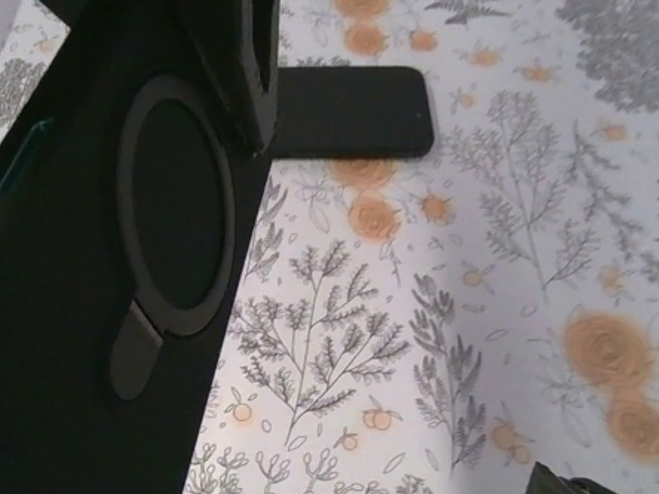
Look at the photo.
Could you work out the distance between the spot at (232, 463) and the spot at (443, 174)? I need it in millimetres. Measured point to point, the spot at (232, 463) and the spot at (443, 174) are 215 millimetres apart.
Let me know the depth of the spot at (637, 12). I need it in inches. In this image, the depth of the spot at (637, 12) is roughly 19.7 inches.
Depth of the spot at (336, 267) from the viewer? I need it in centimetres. The spot at (336, 267) appears at a camera distance of 36.3 centimetres.
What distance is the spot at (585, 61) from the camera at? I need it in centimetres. The camera sees the spot at (585, 61) at a depth of 47.0 centimetres.
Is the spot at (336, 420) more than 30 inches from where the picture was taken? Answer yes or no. No.
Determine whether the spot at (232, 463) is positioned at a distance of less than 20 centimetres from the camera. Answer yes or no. No.
